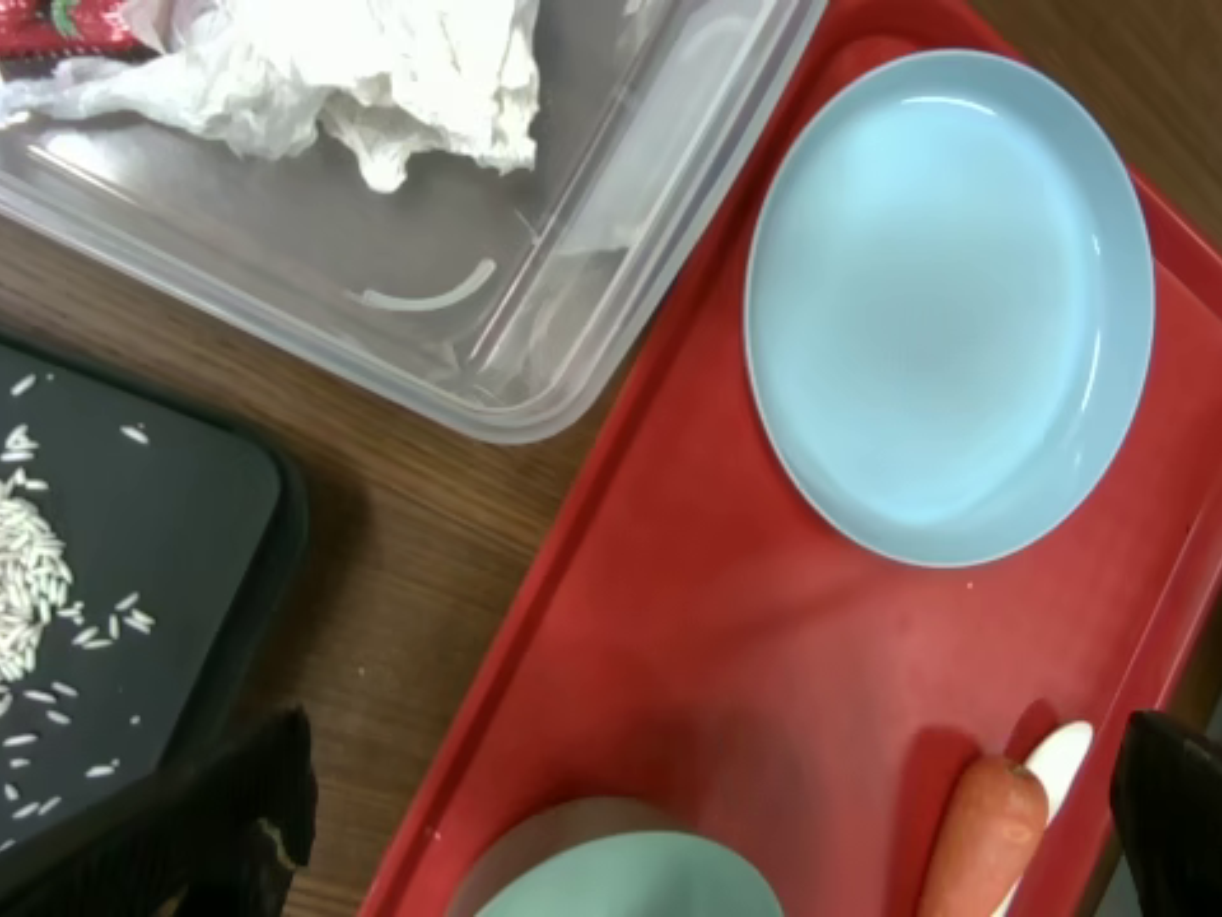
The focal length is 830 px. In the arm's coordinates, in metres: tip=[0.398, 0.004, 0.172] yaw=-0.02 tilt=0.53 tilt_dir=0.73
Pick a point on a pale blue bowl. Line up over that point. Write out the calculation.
Pale blue bowl: at (953, 268)
Going straight down, the gripper lands at: (489, 509)
Offset right in the picture: about 0.173 m
Offset up in the picture: about 0.084 m
Picture right, in the arm's axes = (cos(yaw), sin(yaw)) = (cos(-0.02), sin(-0.02)) = (1.000, -0.020)
Picture up, in the arm's axes = (-sin(yaw), cos(yaw)) = (0.020, 1.000)
Move = offset right * picture right + offset up * picture up = 0.173 * (1.000, -0.020) + 0.084 * (0.020, 1.000) = (0.175, 0.081) m
Goal = tip + move = (0.398, 0.004) + (0.175, 0.081) = (0.573, 0.085) m
Distance to move = sqrt(0.175^2 + 0.081^2) = 0.193 m
Already lined up (within 0.02 m)? 0.193 >= 0.02, so no
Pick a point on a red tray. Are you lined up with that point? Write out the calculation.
Red tray: at (749, 676)
Going straight down, the gripper lands at: (489, 509)
Offset right in the picture: about 0.092 m
Offset up in the picture: about -0.068 m
Picture right, in the arm's axes = (cos(yaw), sin(yaw)) = (cos(-0.02), sin(-0.02)) = (1.000, -0.020)
Picture up, in the arm's axes = (-sin(yaw), cos(yaw)) = (0.020, 1.000)
Move = offset right * picture right + offset up * picture up = 0.092 * (1.000, -0.020) + (-0.068) * (0.020, 1.000) = (0.091, -0.070) m
Goal = tip + move = (0.398, 0.004) + (0.091, -0.070) = (0.489, -0.066) m
Distance to move = sqrt(0.091^2 + (-0.070)^2) = 0.115 m
Lined up (within 0.02 m)? 0.115 >= 0.02, so no
